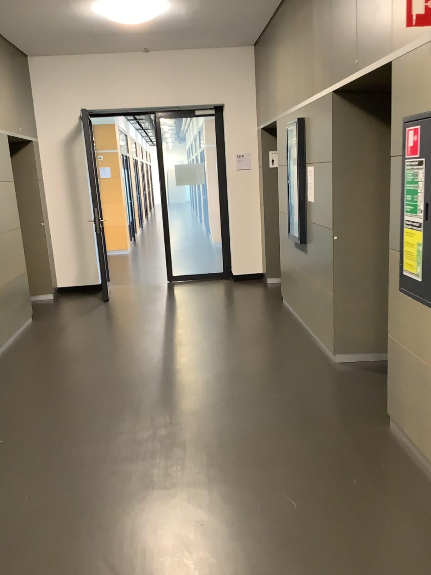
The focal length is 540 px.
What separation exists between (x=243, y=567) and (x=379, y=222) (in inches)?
110

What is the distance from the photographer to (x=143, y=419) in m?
3.52

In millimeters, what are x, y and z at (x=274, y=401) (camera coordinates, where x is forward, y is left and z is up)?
(3675, -402, -782)

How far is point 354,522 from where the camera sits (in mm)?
2390

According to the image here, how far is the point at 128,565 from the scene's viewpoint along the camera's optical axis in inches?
87.3

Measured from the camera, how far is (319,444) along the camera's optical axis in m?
3.07

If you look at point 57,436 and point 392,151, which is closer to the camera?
point 392,151

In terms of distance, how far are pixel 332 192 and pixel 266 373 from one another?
1482 mm

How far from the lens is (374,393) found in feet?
12.2

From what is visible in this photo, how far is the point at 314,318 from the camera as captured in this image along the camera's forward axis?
15.7ft

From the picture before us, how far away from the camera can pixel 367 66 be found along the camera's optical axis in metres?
2.99

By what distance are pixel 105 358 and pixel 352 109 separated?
2867 millimetres

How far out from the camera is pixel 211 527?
7.93 feet

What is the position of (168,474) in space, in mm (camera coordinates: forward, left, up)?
(2858, 251, -997)

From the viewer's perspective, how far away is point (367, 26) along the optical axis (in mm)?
3037

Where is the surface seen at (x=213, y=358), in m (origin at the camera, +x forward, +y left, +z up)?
(4.59, 0.02, -0.61)

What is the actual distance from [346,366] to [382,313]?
1.68ft

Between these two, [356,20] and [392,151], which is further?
[356,20]

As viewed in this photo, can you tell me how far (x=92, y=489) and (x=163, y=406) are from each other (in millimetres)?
989

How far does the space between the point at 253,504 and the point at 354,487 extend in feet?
1.69
